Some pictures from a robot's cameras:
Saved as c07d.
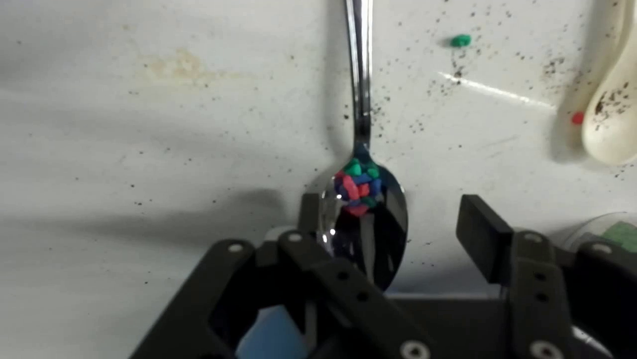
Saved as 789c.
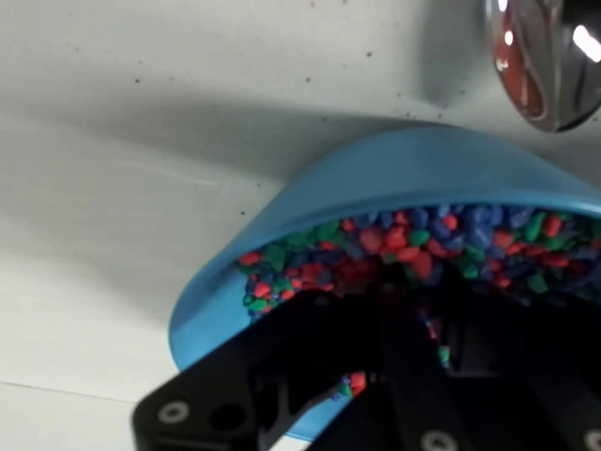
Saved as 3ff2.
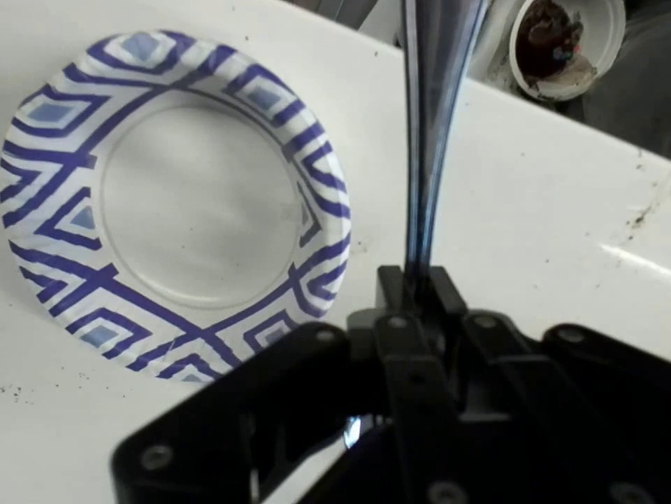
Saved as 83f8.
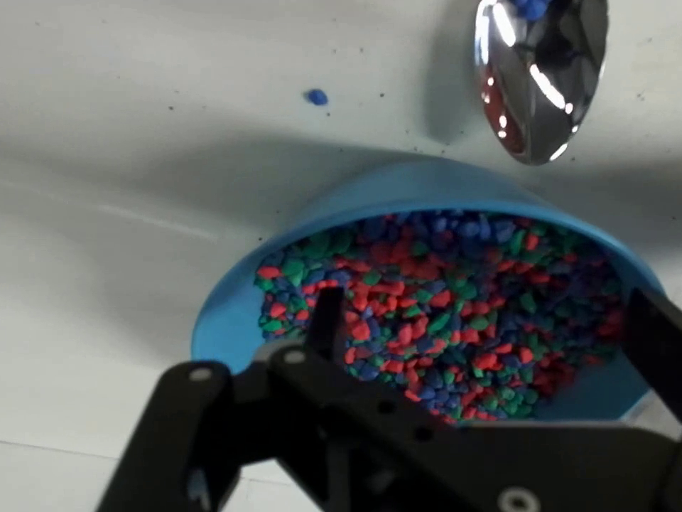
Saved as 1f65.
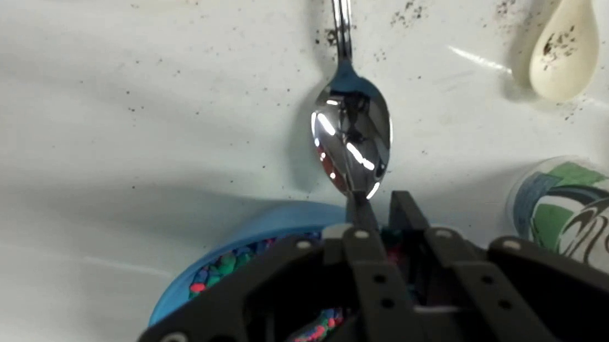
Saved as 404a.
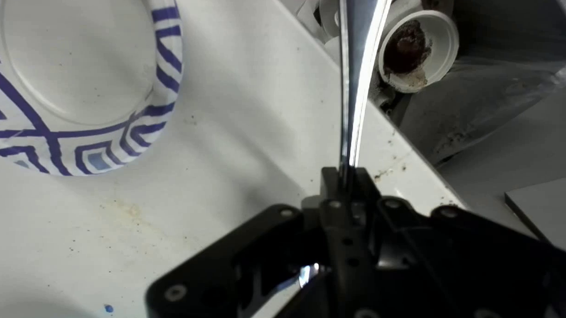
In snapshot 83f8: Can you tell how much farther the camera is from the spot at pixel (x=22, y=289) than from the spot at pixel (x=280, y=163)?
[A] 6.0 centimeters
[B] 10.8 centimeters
A
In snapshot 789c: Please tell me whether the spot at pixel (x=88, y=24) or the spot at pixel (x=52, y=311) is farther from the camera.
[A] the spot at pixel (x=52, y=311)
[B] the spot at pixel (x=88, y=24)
A
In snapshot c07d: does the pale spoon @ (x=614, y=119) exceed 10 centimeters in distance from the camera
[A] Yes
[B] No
A
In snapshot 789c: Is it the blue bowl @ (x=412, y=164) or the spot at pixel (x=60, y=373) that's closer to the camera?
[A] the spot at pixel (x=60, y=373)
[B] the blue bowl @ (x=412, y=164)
B
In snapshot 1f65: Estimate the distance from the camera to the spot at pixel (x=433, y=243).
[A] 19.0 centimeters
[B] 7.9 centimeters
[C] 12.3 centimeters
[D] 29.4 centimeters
C
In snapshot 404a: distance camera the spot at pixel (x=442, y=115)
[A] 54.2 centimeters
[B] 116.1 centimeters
A
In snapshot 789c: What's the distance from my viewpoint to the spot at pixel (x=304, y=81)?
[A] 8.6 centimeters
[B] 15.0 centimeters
B
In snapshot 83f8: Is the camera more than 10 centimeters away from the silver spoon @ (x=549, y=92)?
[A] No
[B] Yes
B
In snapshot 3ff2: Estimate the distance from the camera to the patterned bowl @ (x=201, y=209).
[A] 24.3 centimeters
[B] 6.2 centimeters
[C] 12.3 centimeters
A
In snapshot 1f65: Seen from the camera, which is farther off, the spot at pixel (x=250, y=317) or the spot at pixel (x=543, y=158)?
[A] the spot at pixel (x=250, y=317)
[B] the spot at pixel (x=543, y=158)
B
